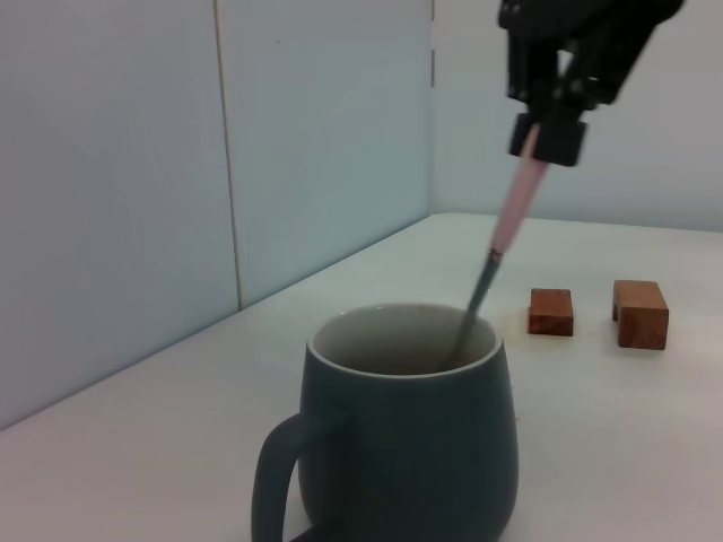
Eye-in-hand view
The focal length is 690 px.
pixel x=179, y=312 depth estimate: 50.4 centimetres
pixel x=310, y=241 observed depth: 64.0 centimetres
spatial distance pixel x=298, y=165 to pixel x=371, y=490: 40.5 centimetres
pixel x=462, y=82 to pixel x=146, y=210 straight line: 48.1 centimetres
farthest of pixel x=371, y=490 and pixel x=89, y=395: pixel x=89, y=395
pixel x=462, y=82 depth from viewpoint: 81.7 centimetres
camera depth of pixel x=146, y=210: 46.3 centimetres
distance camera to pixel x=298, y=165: 60.8 centimetres
